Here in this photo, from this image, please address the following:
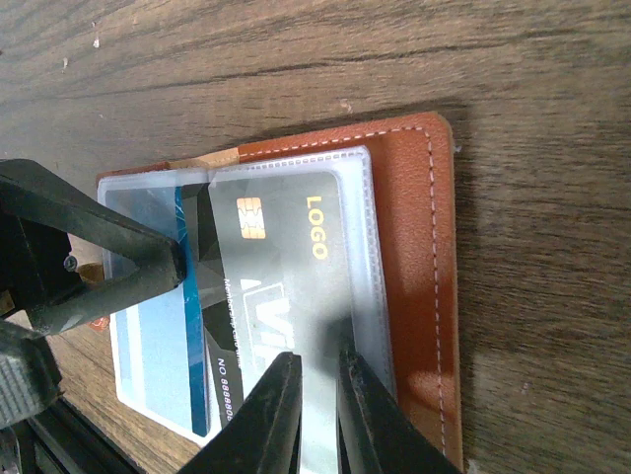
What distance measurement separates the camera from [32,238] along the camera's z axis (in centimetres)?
13.6

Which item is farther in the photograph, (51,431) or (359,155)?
(51,431)

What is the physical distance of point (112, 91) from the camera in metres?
0.161

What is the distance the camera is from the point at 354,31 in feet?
0.301

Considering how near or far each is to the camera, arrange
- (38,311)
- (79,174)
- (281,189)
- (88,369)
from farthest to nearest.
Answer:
(88,369), (79,174), (38,311), (281,189)

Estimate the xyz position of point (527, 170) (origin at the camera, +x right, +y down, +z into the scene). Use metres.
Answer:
(0.041, -0.013, 0.074)

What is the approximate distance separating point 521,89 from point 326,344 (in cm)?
7.0

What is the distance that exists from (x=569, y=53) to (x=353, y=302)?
0.063 metres

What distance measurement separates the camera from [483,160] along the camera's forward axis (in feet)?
0.256

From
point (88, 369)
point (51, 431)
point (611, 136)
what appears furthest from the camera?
point (51, 431)

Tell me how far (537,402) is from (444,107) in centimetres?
6.4

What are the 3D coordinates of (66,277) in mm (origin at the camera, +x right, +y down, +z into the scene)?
(-98, 16, 151)

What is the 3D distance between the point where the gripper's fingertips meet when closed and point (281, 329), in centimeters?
1.6

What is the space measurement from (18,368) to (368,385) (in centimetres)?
6.7

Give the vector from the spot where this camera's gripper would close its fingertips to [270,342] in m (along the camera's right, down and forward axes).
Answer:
(-0.014, -0.005, 0.012)

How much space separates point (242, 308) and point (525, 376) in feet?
0.237

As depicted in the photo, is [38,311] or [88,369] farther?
[88,369]

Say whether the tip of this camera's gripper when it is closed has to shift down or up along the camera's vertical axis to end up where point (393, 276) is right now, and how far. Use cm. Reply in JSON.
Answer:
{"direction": "up", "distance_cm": 2.6}

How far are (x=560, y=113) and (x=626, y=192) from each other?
0.058 feet

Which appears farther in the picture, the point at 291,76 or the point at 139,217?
the point at 139,217

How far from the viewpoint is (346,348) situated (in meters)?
0.093

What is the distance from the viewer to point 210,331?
0.121 meters

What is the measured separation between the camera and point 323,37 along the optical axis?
0.317ft

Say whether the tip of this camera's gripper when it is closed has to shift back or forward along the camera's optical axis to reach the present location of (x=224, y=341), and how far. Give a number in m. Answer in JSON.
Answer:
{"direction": "forward", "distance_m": 0.023}

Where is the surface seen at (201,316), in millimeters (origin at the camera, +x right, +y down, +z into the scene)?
(-36, 25, 123)

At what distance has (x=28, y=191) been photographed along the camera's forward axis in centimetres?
12.3

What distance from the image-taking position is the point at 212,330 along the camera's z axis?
0.396 ft
